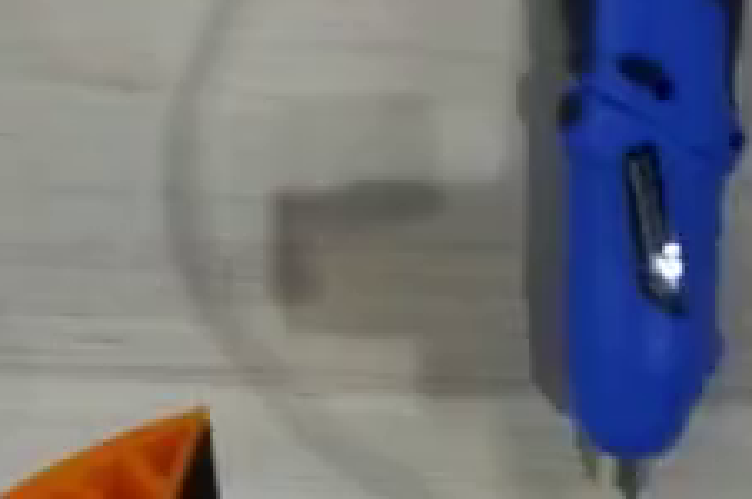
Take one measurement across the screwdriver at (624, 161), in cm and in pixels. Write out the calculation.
Actual span: about 5.0 cm
Opposite edges: (560, 161), (733, 161)
Apparent span = 733 - 560 = 173 px
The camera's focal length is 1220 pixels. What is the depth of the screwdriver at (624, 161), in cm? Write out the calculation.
Depth = focal length * actual span / apparent span = 1220 * 5.0 / 173 = 35.3 cm
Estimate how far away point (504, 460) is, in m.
0.41
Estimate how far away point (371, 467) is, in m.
0.40
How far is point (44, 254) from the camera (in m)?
0.37
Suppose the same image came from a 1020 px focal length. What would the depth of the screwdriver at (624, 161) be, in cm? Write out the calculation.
Depth = focal length * actual span / apparent span = 1020 * 5.0 / 173 = 29.5 cm
